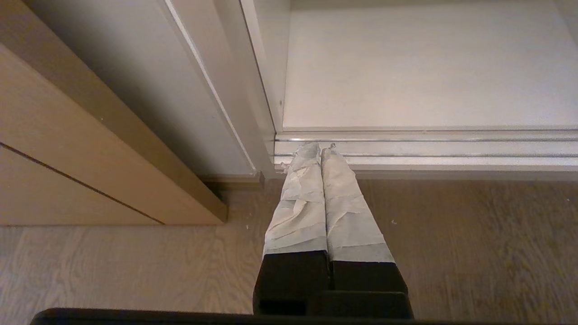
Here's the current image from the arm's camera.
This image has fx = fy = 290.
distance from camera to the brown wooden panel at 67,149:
34.4 cm
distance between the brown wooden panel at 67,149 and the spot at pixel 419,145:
68.7 cm
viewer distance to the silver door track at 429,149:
70.5 cm
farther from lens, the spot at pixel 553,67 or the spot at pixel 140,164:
The spot at pixel 553,67
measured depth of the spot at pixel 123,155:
36.0 cm
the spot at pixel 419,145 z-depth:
71.0 cm
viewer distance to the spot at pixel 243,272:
63.3 cm
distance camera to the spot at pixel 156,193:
48.7 cm
